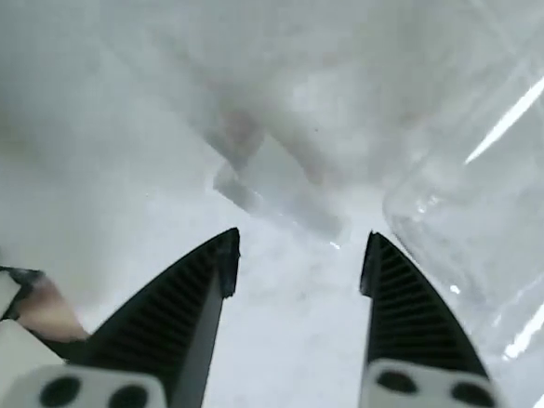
Query: Guess how far the spot at (393, 403) is from the lens.
a: 13.9 centimeters
b: 7.2 centimeters
Result: b: 7.2 centimeters
Query: How distant is the spot at (139, 271) from the spot at (484, 133)?
a: 13.8 centimeters
b: 9.1 centimeters
c: 31.8 centimeters
d: 20.9 centimeters
Result: a: 13.8 centimeters
Query: depth from camera for the spot at (139, 271)
a: 8.5 centimeters
b: 35.2 centimeters
c: 17.3 centimeters
Result: c: 17.3 centimeters
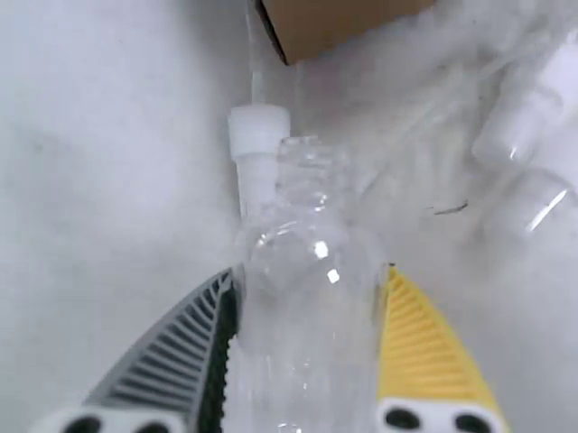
Query: Guess how far the spot at (219, 85) is from the lens.
a: 16.7 centimeters
b: 70.6 centimeters
c: 34.3 centimeters
Result: a: 16.7 centimeters
Query: How distant is the spot at (210, 78) from the spot at (207, 44)?
Result: 1.4 centimeters
Query: depth from camera for the spot at (416, 159)
a: 9.9 centimeters
b: 3.8 centimeters
c: 15.8 centimeters
d: 6.2 centimeters
Result: c: 15.8 centimeters
